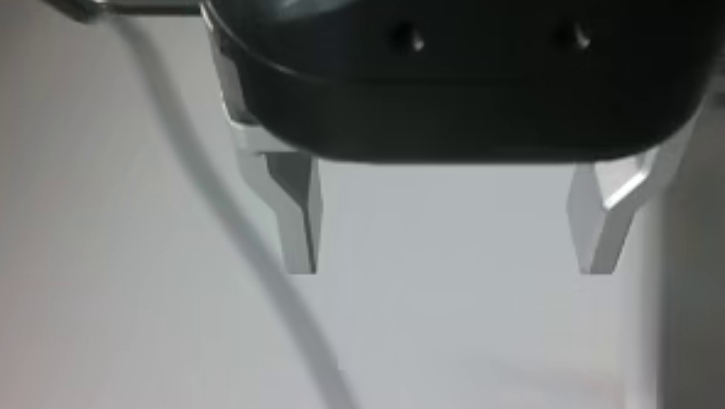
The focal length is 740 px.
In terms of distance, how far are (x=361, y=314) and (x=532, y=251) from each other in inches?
4.52

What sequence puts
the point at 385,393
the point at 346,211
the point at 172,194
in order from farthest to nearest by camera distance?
the point at 172,194 → the point at 346,211 → the point at 385,393

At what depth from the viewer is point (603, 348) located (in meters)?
0.418

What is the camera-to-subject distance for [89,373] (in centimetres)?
48.0

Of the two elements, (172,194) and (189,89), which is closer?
(172,194)

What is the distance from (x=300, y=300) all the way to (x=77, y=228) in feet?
0.619

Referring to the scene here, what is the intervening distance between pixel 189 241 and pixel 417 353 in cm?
18.8

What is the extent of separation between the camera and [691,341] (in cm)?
40.8

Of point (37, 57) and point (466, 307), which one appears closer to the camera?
point (466, 307)

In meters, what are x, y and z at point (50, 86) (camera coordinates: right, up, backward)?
(-0.266, 0.100, -0.652)

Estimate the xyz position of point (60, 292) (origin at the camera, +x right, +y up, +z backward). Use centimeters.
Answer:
(-20.7, -6.1, -52.2)

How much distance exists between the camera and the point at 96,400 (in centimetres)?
46.7

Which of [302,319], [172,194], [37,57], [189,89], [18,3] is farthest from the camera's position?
[18,3]

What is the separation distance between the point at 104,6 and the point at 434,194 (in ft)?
1.383

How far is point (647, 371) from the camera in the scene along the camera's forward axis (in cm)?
40.5

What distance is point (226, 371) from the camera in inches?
18.19

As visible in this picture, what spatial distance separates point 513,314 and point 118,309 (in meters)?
0.260

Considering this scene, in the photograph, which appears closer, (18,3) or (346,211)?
(346,211)

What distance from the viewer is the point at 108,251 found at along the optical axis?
53.5cm

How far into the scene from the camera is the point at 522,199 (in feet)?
1.603

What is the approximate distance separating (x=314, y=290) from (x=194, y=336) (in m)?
0.082

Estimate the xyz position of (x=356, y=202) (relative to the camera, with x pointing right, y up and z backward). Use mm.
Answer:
(-4, 2, -508)

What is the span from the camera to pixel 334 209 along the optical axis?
508 mm
